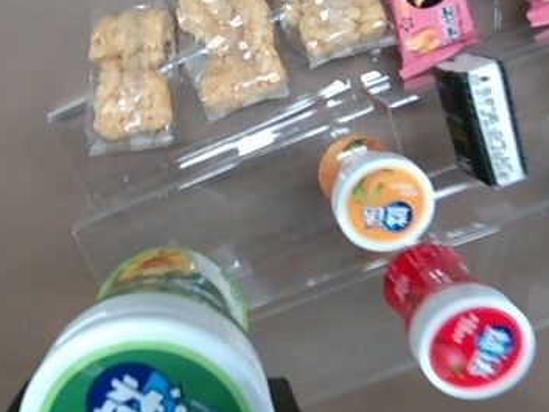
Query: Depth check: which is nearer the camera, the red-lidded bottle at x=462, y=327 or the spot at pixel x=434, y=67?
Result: The red-lidded bottle at x=462, y=327, by the look of it.
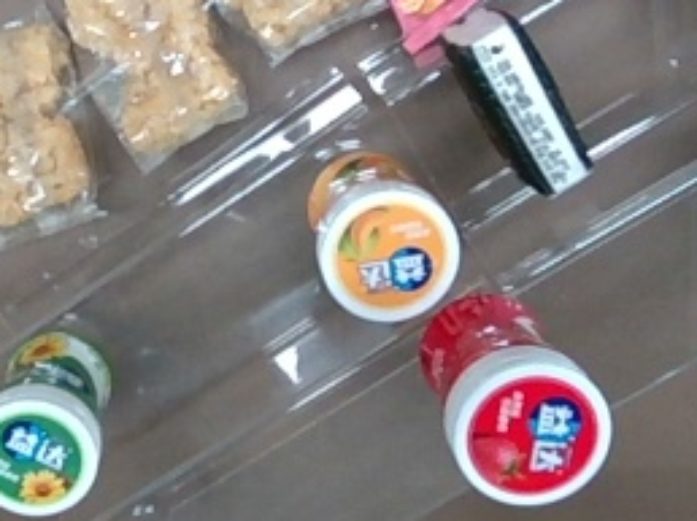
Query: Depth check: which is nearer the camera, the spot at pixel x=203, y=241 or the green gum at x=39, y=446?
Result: The green gum at x=39, y=446, by the look of it.
